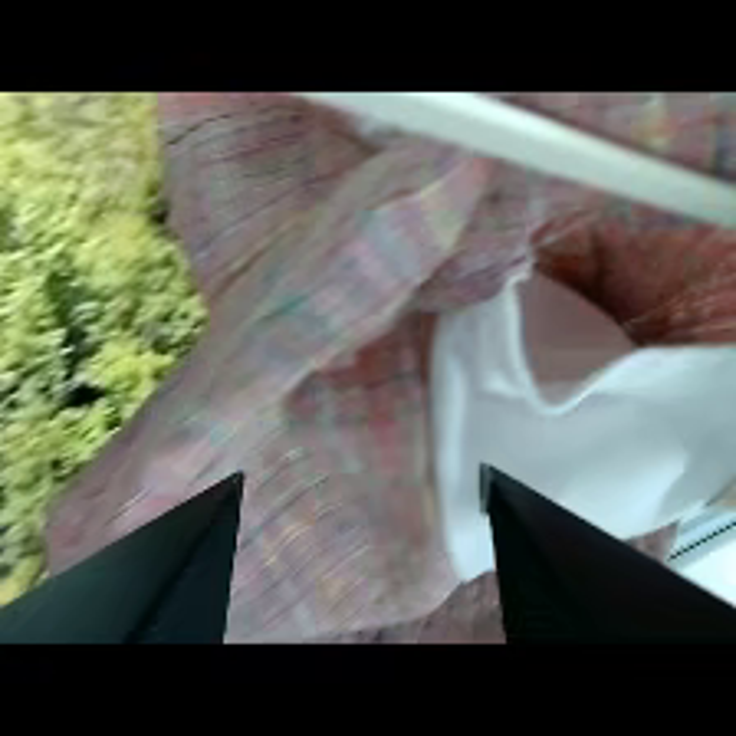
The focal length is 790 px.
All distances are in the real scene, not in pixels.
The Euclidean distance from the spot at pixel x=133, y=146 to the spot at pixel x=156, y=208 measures 23mm.
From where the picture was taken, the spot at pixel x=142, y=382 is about 295mm away.
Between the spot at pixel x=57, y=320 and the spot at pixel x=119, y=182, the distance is 55mm.
